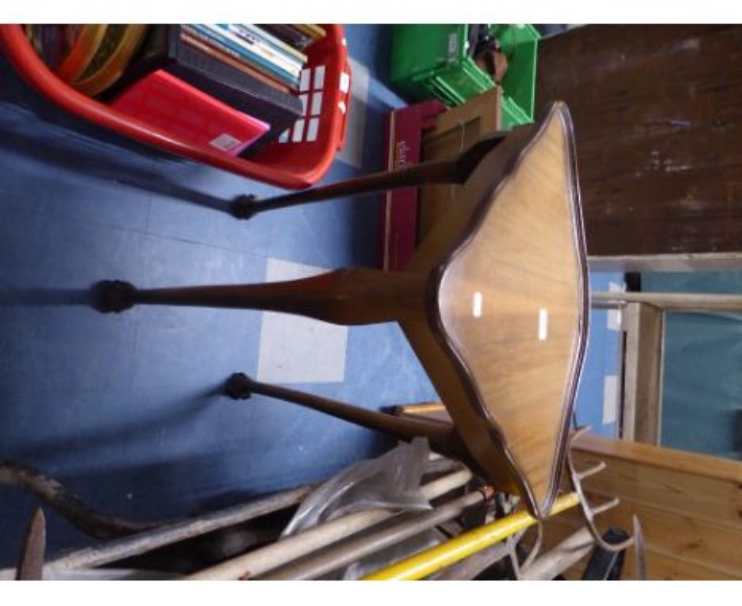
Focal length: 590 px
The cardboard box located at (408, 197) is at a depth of 145 cm.
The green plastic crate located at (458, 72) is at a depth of 142 cm.
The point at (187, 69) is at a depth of 86 cm.
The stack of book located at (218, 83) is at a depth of 90 cm.
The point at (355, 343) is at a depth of 144 cm.
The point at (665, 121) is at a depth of 155 cm.
